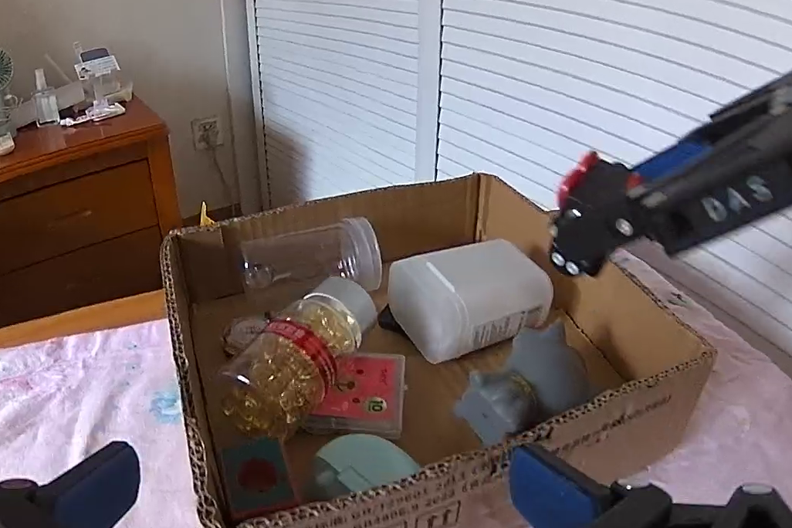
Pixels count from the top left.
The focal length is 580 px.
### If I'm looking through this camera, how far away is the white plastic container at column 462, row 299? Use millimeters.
Maybe 309 mm.

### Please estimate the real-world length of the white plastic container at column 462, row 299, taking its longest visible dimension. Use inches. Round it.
It's about 4 in long.

